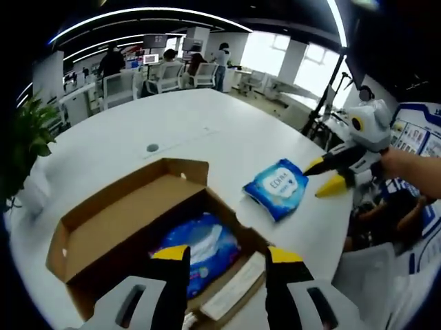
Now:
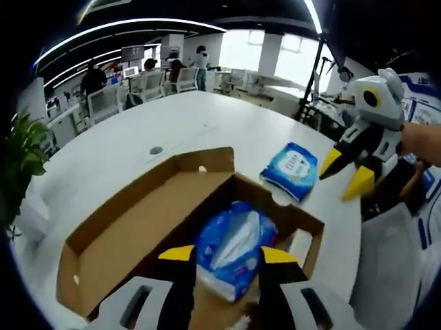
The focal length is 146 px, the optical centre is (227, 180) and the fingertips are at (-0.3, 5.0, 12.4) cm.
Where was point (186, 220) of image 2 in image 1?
[154, 222]
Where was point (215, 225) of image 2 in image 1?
[180, 231]
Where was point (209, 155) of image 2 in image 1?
[190, 165]
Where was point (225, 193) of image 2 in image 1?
[196, 203]
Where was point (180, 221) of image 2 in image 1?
[149, 222]
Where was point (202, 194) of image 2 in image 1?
[173, 201]
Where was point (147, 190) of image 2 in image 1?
[136, 186]
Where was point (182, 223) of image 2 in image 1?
[150, 224]
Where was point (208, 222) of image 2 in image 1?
[176, 227]
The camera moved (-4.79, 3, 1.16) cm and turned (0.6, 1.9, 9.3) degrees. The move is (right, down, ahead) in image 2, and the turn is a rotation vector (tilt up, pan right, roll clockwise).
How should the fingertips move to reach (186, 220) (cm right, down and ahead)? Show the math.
Same point in image 1: (154, 222)
Lens distortion: too large to triangulate
Depth by eye: about 15.7 cm
Right of the camera: about -4.7 cm
Down from the camera: about 4.5 cm
From the fingertips = (right, down, depth) - fingertips = (-4.7, 4.5, 15.7) - (-0.3, 5.0, 12.4) = (-4.4, -0.5, 3.3) cm
Between the fingers? no
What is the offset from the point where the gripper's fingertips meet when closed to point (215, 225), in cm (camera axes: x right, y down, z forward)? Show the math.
Same point in image 1: (180, 231)
Lens distortion: too large to triangulate
Depth by eye: about 19.1 cm
Right of the camera: about -1.7 cm
Down from the camera: about 6.0 cm
From the fingertips = (right, down, depth) - fingertips = (-1.7, 6.0, 19.1) - (-0.3, 5.0, 12.4) = (-1.4, 1.0, 6.7) cm
Between the fingers? no
